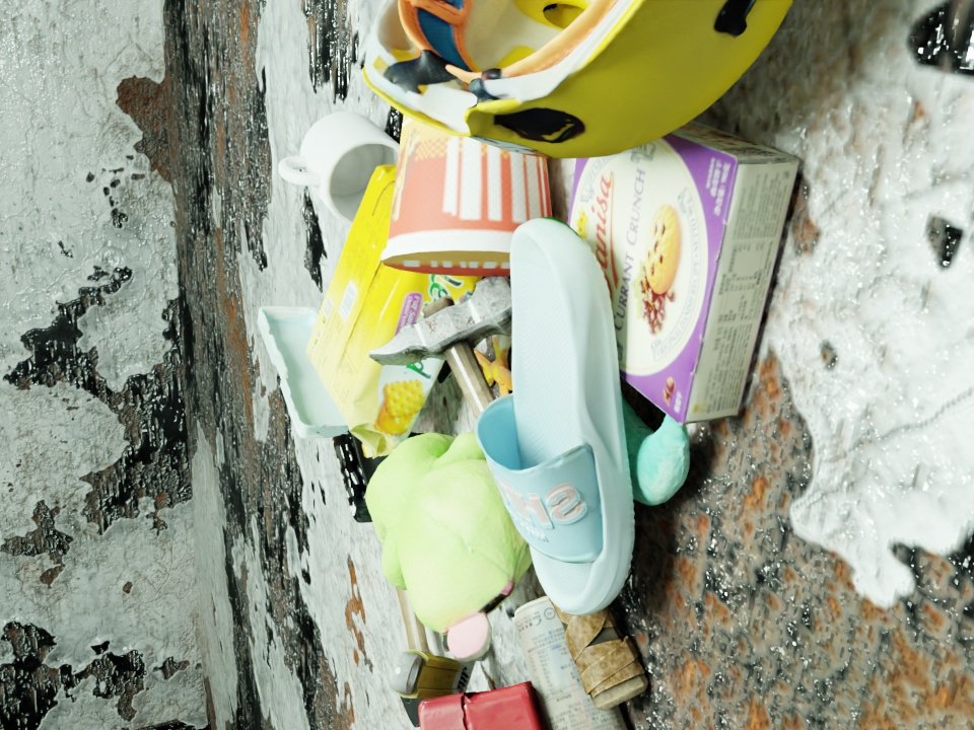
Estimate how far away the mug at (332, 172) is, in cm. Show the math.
Edge pixels: (381, 129), (325, 206)
Physical size ≈ 9.3 cm
Size in pixels = √((381 - 325)² + (206 - 129)²) = 95 px
Focal length ≈ 930 px
Depth = focal length · physical size / size in pixels = 930 · 9.3 / 95 = 91.0 cm
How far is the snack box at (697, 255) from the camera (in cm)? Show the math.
Edge pixels: (684, 126), (682, 422)
Physical size ≈ 16.6 cm
Size in pixels = √((684 - 682)² + (422 - 126)²) = 296 px
Depth = focal length · physical size / size in pixels = 930 · 16.6 / 296 = 52.2 cm
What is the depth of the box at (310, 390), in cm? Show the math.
Edge pixels: (261, 307), (432, 376)
Physical size ≈ 18.9 cm
Size in pixels = √((432 - 261)² + (376 - 307)²) = 184 px
Depth = focal length · physical size / size in pixels = 930 · 18.9 / 184 = 95.5 cm
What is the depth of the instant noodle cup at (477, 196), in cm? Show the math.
Edge pixels: (392, 204), (551, 204)
Physical size ≈ 11.2 cm
Size in pixels = 551 - 392 = 159 px
Depth = focal length · physical size / size in pixels = 930 · 11.2 / 159 = 65.5 cm
